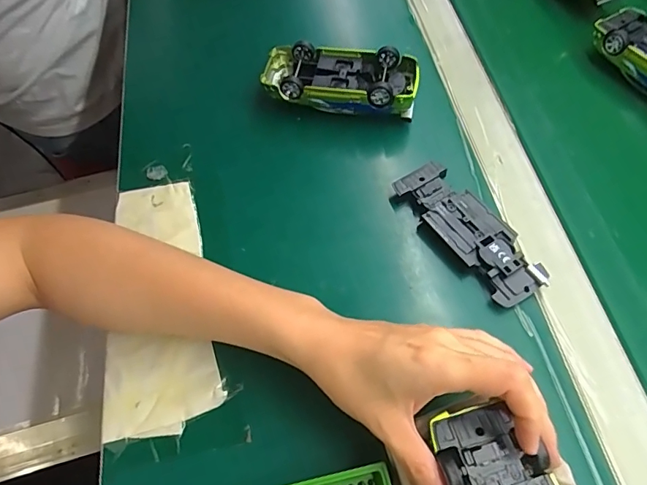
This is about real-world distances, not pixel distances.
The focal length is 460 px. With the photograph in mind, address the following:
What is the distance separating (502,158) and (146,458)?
0.340 m

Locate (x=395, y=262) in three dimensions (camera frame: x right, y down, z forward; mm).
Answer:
(54, 15, 343)

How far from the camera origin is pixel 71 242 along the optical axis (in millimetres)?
290

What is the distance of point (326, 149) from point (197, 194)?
114mm

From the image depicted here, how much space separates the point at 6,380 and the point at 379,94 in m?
0.592

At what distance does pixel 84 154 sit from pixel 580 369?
860mm

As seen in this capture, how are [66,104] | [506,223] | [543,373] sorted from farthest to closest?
[66,104] → [506,223] → [543,373]

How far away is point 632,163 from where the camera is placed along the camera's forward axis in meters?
0.386

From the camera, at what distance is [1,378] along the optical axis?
0.591 metres

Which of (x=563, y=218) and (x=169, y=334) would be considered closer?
(x=169, y=334)

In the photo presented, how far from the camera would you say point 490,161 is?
381 mm

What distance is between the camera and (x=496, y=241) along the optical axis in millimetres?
332

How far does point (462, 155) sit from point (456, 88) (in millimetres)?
80

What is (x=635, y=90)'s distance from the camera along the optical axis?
423 millimetres

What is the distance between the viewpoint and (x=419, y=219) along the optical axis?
14.14 inches

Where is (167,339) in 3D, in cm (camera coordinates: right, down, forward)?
(-10.5, 6.5, 30.9)

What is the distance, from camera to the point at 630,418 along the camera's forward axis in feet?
0.942

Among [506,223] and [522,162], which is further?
[522,162]

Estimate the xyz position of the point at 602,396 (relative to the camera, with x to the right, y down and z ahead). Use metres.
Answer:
(0.174, 0.096, 0.292)

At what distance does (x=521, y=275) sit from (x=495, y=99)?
0.176 m

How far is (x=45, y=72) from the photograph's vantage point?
0.616 m

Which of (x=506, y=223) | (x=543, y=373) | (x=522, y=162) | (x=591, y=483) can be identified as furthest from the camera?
(x=522, y=162)

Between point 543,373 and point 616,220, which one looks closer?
point 543,373
